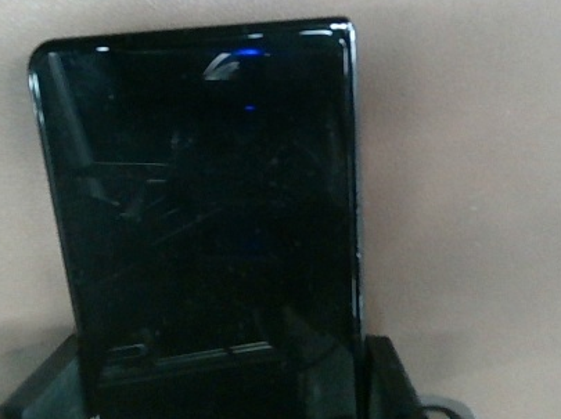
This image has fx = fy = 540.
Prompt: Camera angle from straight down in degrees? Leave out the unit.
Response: 21

